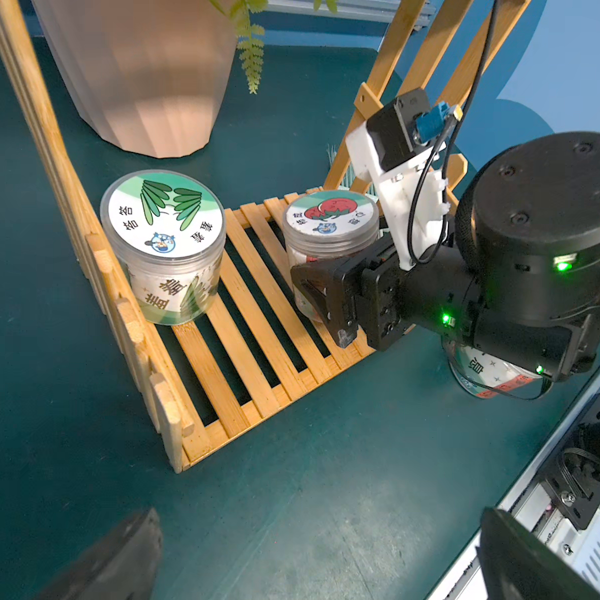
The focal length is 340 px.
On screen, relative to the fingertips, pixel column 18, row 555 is lower.
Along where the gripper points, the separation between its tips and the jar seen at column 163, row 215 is 7.1 inches.
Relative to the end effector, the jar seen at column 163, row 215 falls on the left.
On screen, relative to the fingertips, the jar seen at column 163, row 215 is higher.
